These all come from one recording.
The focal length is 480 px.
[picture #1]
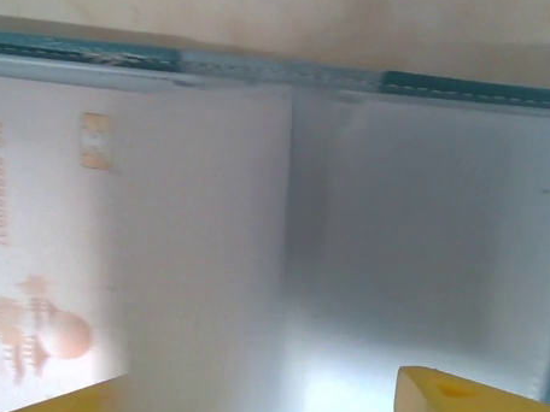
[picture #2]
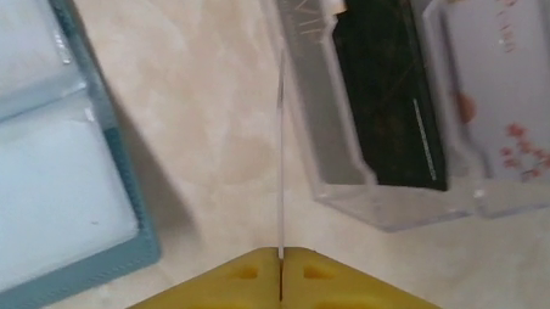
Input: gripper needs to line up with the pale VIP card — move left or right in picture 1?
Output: left
